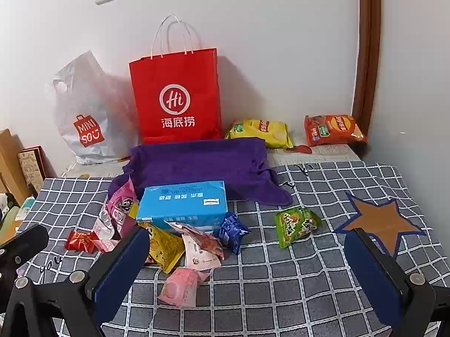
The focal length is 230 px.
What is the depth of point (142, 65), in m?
0.510
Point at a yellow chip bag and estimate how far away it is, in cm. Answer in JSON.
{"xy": [272, 131], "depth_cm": 65.8}
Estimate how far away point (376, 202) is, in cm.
43.8
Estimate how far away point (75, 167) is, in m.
0.579
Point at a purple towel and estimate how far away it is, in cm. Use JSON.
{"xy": [235, 162], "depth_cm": 57.9}
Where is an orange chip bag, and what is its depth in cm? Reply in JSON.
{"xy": [322, 130], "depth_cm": 66.9}
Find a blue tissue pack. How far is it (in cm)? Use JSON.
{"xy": [198, 204], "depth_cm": 37.1}
